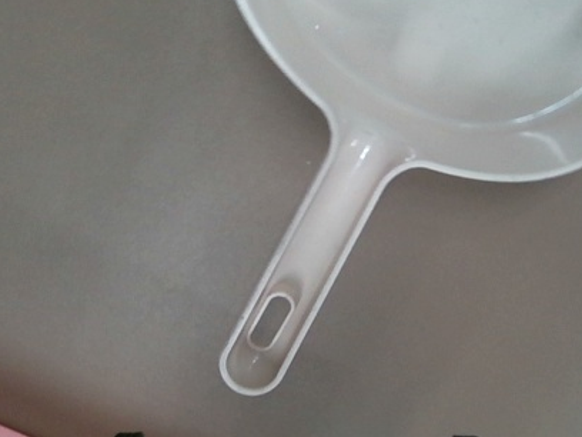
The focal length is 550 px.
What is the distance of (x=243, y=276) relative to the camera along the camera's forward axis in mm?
338

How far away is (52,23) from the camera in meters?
0.302

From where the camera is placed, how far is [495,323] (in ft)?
1.094

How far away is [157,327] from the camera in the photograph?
1.168 ft

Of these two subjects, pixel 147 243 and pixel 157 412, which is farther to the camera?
pixel 157 412

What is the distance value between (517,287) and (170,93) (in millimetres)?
229

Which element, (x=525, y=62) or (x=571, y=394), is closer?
(x=525, y=62)

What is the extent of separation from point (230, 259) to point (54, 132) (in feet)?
0.393

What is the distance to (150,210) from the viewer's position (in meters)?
0.331

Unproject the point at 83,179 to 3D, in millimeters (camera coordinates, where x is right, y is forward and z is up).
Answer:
(-118, 329, 22)

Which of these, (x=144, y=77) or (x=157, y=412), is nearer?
(x=144, y=77)

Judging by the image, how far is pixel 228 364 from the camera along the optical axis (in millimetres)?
360

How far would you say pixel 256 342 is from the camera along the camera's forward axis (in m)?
0.352

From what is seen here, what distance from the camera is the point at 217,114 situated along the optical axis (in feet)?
1.011

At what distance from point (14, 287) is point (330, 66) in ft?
0.780

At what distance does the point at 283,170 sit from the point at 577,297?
0.194 metres

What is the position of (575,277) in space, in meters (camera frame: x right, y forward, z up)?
(0.171, 0.318, -0.035)

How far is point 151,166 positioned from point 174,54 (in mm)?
63

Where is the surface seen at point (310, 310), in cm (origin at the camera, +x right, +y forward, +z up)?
(1.2, 34.1, -5.7)

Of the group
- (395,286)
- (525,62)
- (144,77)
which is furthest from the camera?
(395,286)

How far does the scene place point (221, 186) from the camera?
321mm

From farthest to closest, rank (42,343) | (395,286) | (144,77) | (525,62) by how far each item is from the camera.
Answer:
(42,343), (395,286), (144,77), (525,62)

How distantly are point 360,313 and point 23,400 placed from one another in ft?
0.793
